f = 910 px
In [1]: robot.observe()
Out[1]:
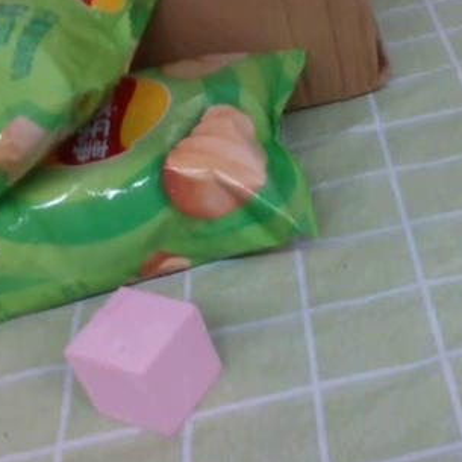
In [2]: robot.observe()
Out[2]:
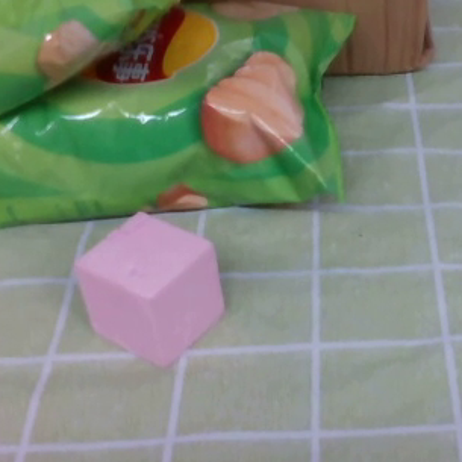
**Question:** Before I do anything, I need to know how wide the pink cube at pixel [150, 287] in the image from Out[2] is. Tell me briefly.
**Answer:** The pink cube at pixel [150, 287] in the image from Out[2] is roughly 53 mm across.

